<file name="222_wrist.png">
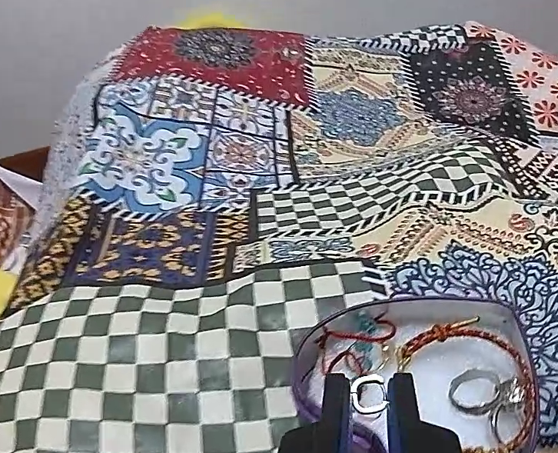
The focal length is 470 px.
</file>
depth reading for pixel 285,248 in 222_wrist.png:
28.2 centimetres
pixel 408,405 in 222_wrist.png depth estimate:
9.9 centimetres
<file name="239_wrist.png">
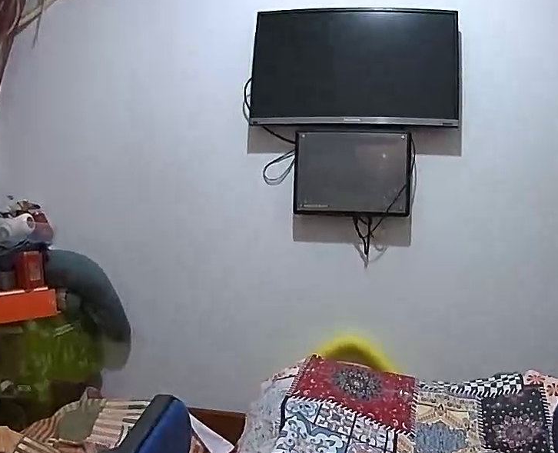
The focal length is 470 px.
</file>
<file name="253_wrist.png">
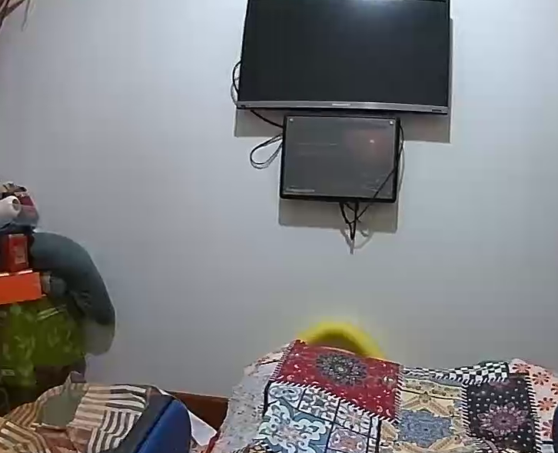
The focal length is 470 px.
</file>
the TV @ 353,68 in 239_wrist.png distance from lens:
157.8 centimetres
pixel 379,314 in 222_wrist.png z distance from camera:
19.9 centimetres
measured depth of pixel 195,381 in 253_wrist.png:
179.0 centimetres
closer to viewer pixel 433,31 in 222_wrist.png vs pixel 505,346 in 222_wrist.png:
pixel 505,346 in 222_wrist.png
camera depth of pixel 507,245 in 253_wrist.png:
154.1 centimetres
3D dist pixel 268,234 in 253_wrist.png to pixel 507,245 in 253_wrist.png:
86.2 centimetres
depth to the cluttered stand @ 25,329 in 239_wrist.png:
143.8 centimetres
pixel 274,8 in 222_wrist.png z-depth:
124.5 centimetres
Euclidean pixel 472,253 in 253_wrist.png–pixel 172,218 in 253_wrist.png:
111.2 centimetres
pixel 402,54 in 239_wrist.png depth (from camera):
154.1 centimetres
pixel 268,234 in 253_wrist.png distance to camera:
170.8 centimetres
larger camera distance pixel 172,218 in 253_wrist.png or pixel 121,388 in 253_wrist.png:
pixel 172,218 in 253_wrist.png
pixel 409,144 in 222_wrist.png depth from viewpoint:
46.8 centimetres
